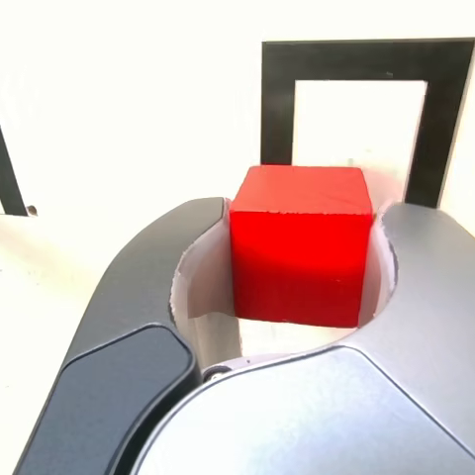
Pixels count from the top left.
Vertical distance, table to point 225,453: 7.2 in
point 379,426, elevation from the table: 6.9 in
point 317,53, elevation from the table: 0.0 in
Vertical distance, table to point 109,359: 6.6 in
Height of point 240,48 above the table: 0.0 in
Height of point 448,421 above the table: 6.8 in
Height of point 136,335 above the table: 6.4 in
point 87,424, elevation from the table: 7.1 in
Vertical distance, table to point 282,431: 7.0 in
